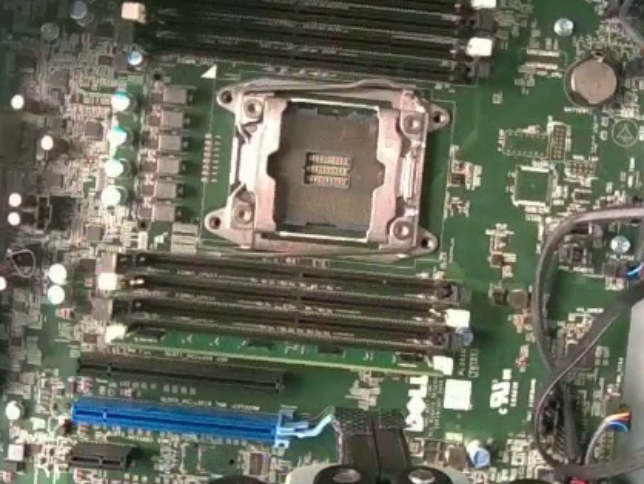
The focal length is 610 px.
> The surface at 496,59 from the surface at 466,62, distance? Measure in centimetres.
2.1
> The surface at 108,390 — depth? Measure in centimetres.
28.1
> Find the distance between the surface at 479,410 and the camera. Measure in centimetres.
27.7
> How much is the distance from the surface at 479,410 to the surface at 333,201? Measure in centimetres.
11.6
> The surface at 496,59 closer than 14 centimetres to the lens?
no
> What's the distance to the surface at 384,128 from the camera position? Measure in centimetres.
26.3
